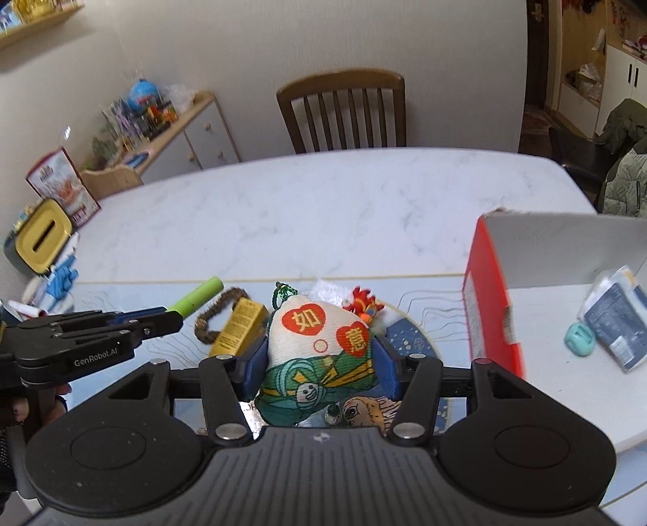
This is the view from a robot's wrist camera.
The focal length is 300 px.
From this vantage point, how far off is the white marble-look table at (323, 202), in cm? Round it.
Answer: ~46 centimetres.
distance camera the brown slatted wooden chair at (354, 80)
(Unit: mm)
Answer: ~882 millimetres.
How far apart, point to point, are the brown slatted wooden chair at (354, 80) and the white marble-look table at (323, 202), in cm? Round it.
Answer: ~70 centimetres.
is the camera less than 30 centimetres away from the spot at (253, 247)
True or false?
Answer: False.
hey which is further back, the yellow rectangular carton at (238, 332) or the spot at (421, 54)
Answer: The spot at (421, 54).
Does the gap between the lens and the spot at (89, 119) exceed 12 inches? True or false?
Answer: True.
